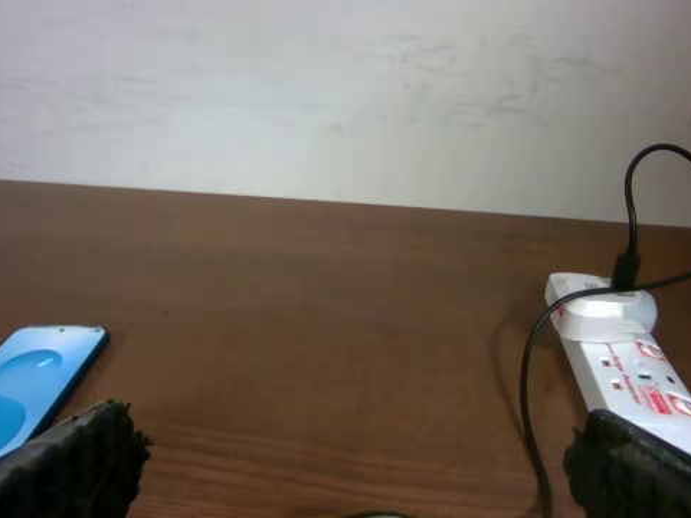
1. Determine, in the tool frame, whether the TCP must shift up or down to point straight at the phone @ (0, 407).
down
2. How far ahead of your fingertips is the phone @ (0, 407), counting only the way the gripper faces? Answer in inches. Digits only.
6.2
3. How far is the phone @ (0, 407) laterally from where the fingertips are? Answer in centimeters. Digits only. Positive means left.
+23.3
